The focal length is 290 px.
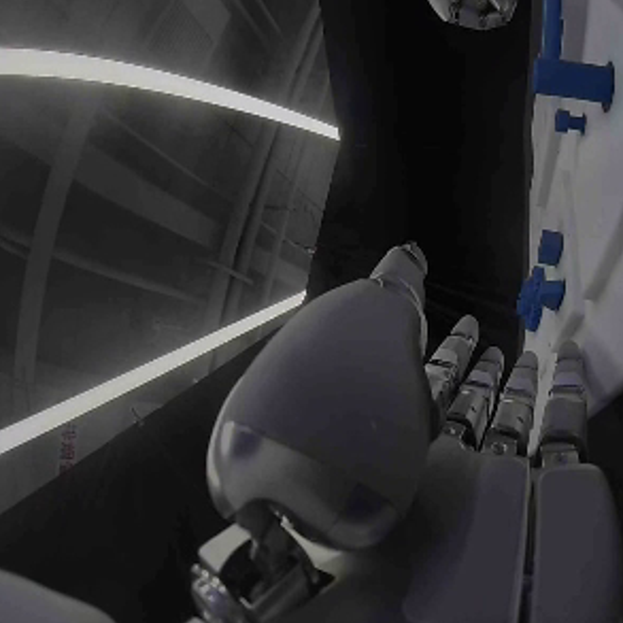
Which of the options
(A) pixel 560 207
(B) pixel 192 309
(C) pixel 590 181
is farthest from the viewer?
(B) pixel 192 309

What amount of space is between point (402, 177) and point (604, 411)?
1.646 metres

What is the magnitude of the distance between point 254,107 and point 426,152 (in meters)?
1.157

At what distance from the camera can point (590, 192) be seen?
9.7 cm

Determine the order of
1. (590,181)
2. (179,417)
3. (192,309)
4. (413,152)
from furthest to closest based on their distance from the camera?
(192,309) → (413,152) → (179,417) → (590,181)

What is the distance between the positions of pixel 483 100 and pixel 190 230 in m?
2.313

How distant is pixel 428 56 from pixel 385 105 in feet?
1.219

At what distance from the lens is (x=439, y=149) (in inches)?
53.70

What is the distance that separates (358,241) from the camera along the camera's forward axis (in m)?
1.732

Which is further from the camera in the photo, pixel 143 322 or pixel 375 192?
pixel 143 322

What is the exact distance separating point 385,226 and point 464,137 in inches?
24.33

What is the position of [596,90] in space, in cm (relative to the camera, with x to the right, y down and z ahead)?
(12.6, -7.8, 6.8)

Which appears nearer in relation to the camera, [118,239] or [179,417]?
[179,417]

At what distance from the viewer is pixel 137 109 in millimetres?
1724

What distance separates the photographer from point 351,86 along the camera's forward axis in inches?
58.29

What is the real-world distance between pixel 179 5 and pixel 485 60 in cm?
226.5

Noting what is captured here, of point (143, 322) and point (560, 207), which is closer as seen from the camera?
point (560, 207)

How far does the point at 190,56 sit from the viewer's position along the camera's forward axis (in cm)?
187.0

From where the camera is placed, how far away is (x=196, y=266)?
2.512 meters

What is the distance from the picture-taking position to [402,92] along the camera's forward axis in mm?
1298

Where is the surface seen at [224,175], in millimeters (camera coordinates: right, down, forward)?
(-829, -960, 2465)

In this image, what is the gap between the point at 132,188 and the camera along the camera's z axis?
74.45 inches

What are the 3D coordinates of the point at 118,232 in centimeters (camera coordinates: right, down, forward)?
(-147.6, -40.6, 190.1)
